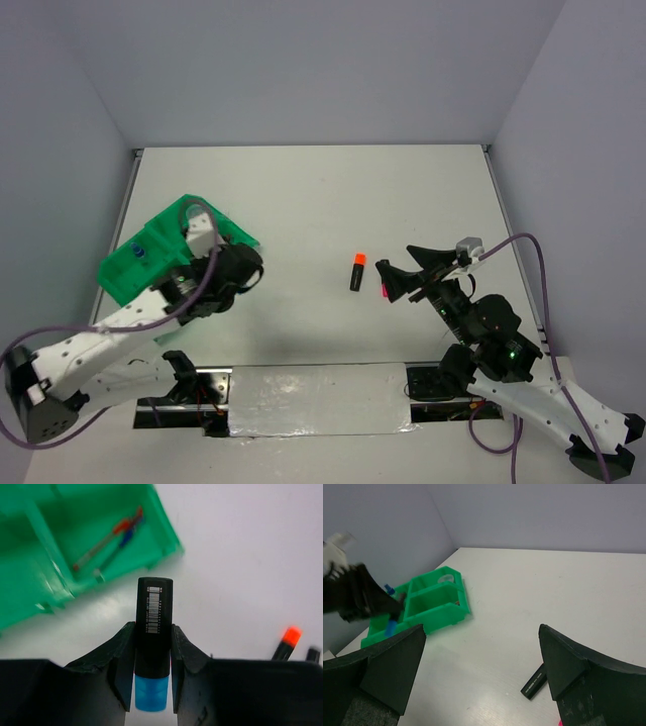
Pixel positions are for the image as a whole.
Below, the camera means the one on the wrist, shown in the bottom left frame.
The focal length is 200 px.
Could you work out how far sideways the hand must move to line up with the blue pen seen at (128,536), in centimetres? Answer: I'd say 4.8 cm to the left.
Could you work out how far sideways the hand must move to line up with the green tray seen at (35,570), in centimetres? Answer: I'd say 17.1 cm to the left.
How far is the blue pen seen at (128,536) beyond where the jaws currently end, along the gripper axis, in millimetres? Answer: Roughly 200 mm ahead of the tips.
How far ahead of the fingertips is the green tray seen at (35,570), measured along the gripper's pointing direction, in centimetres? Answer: 13.1 cm in the pointing direction.
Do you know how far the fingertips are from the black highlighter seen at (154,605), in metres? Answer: The gap is 0.023 m.
